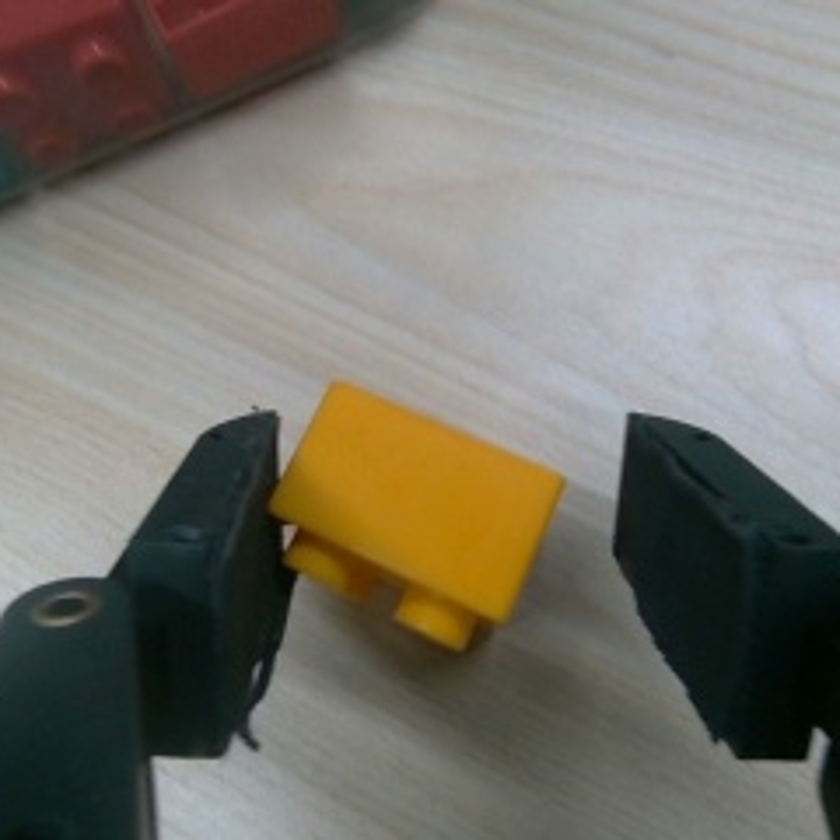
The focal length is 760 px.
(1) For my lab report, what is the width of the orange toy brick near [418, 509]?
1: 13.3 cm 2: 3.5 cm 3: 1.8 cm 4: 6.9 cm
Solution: 3
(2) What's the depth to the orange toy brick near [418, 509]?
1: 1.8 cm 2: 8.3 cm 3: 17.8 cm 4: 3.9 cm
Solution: 2
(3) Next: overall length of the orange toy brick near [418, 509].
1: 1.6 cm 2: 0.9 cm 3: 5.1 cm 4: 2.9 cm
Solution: 4
